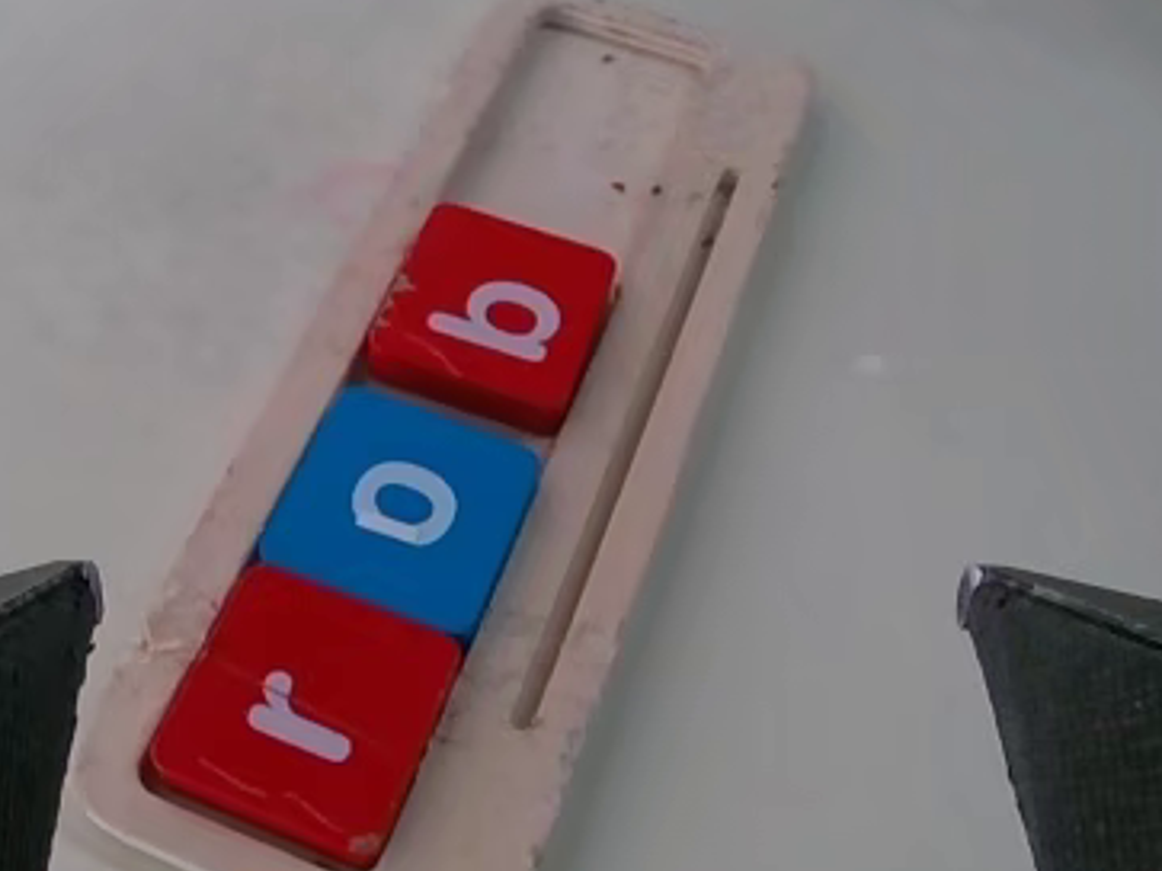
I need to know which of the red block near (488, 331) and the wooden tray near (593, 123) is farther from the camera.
The wooden tray
